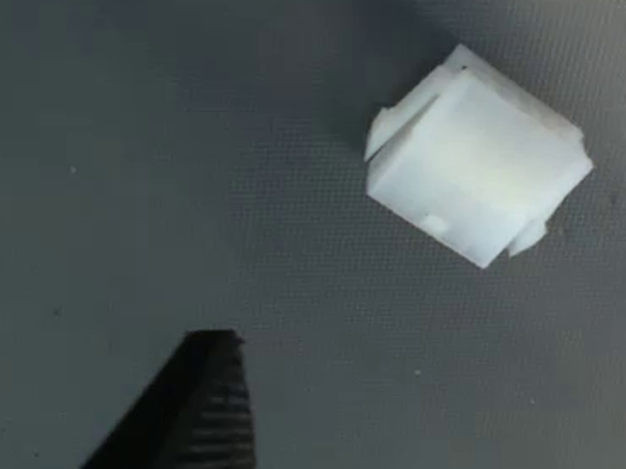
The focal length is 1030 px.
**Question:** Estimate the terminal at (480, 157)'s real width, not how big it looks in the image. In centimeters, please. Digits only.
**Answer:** 2.8

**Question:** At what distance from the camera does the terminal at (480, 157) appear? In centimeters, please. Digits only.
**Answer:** 14.6

